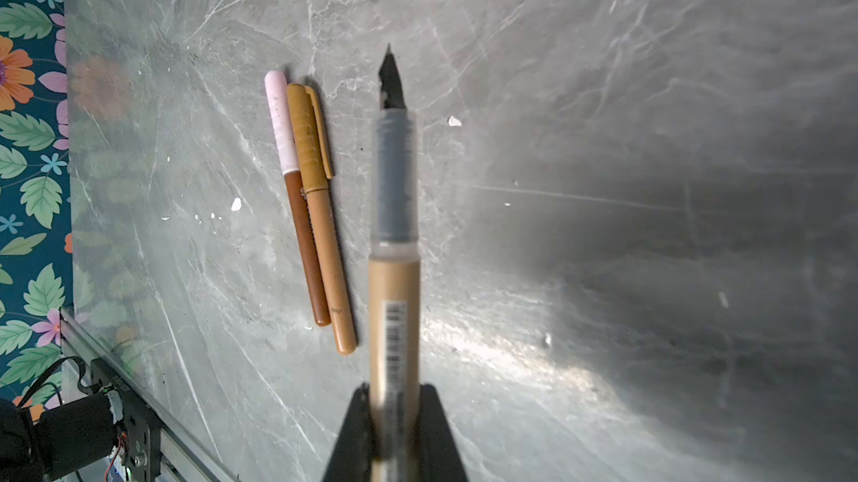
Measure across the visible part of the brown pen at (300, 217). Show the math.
Real span: about 13.8 cm
Edge pixels: (273, 70), (320, 325)
Span in the image = sqrt((320 - 273)^2 + (325 - 70)^2) = 259 px
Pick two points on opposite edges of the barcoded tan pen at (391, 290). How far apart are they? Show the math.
Real span: about 1.0 cm
Edge pixels: (369, 290), (419, 290)
Span in the image = 419 - 369 = 50 px
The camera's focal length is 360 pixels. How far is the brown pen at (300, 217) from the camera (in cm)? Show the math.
Depth = focal length * real span / span in the image = 360 * 13.8 / 259 = 19.2 cm
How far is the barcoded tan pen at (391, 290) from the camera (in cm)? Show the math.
Depth = focal length * real span / span in the image = 360 * 1.0 / 50 = 7.2 cm
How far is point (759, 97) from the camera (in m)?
0.096
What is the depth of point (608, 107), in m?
0.117
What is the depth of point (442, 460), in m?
0.064
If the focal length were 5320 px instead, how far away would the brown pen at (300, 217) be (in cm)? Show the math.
Depth = focal length * real span / span in the image = 5320 * 13.8 / 259 = 283.5 cm
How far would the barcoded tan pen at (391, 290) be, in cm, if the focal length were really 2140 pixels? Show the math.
Depth = focal length * real span / span in the image = 2140 * 1.0 / 50 = 42.8 cm
